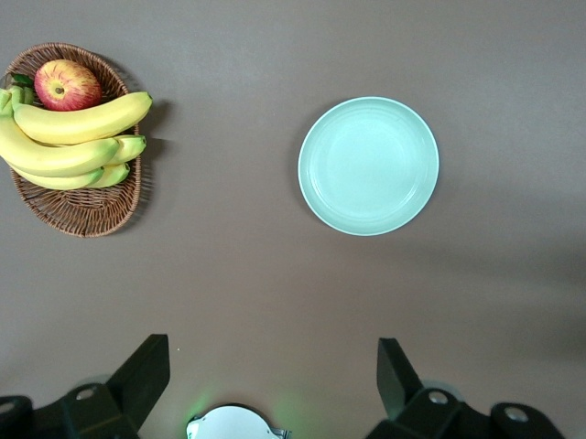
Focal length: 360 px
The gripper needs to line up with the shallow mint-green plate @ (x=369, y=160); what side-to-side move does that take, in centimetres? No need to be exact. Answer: Right 12 centimetres
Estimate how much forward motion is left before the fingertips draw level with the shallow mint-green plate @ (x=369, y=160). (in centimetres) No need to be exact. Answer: Roughly 37 centimetres
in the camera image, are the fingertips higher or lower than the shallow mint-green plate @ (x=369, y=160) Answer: Lower
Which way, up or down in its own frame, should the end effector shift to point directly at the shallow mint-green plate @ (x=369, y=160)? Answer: Up
